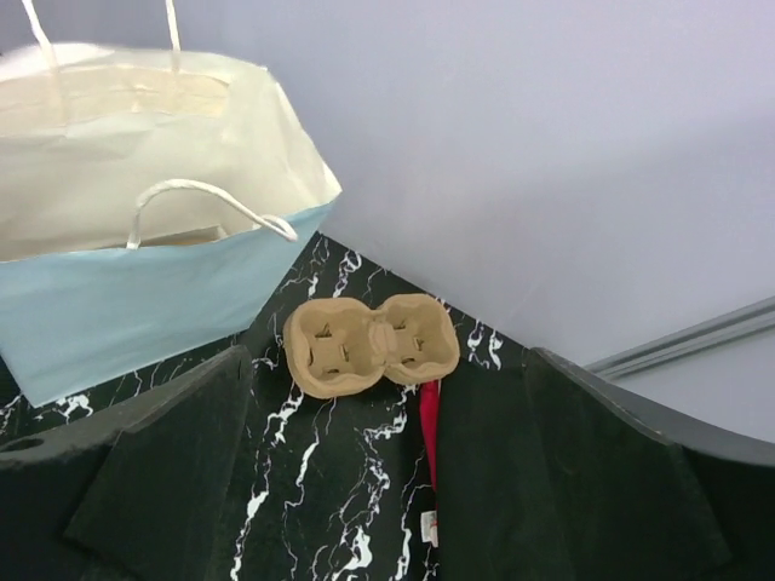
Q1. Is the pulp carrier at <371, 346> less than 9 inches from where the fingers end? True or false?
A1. False.

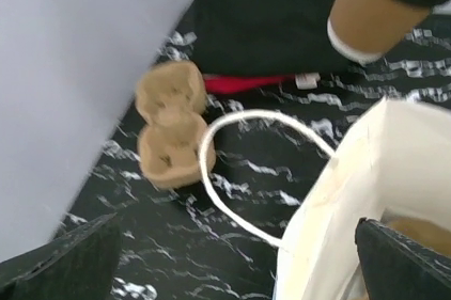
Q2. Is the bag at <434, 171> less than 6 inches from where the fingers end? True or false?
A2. False.

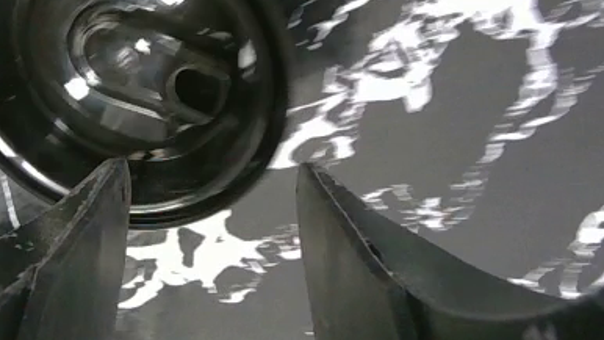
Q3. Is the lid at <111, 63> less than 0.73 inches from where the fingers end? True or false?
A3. False.

